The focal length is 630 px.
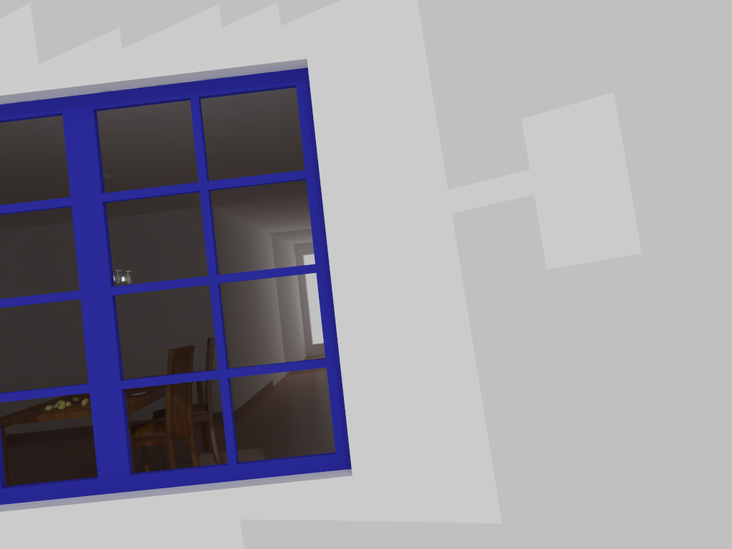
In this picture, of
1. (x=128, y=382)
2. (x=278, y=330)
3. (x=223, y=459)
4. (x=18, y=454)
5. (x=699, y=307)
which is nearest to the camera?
(x=699, y=307)

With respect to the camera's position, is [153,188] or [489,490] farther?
[153,188]

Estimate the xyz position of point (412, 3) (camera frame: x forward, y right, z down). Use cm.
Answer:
(217, 16, -93)

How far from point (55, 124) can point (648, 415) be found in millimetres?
3478

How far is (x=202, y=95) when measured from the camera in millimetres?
2270

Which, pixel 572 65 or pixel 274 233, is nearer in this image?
pixel 572 65

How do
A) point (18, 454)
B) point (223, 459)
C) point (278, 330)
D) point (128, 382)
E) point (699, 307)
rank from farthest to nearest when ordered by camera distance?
point (278, 330), point (18, 454), point (223, 459), point (128, 382), point (699, 307)

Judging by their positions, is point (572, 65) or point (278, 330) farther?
point (278, 330)

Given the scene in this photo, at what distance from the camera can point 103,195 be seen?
2273 mm

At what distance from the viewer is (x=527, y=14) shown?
7.08 feet

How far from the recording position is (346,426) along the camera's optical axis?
2.23 m

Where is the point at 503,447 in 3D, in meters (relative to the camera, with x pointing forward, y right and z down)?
(2.13, 0.46, 0.58)

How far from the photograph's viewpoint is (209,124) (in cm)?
409

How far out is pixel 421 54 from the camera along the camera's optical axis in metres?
2.16

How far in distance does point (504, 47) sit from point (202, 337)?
234 inches

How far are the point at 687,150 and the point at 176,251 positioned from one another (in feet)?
20.5

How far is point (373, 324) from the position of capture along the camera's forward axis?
7.06 ft

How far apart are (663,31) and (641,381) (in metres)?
1.18

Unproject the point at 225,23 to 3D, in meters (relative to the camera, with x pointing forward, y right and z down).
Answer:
(2.19, -0.48, -0.86)

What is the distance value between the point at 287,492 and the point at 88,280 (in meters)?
1.03

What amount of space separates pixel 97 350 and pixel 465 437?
133cm

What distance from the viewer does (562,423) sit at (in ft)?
6.97

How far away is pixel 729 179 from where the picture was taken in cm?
213
